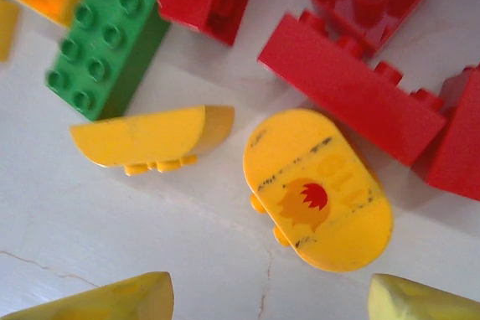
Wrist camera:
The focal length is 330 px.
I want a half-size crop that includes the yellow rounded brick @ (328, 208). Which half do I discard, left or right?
Left
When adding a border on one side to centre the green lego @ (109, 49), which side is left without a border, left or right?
Right
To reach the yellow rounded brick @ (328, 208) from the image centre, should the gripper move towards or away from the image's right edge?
Towards
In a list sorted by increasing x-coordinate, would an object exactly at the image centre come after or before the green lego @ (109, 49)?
After
